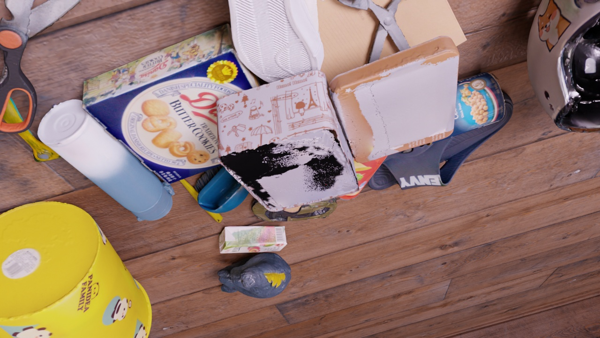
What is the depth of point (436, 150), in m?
0.66
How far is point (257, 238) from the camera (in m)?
0.81
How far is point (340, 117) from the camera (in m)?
0.46
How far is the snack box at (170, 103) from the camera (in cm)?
53.4
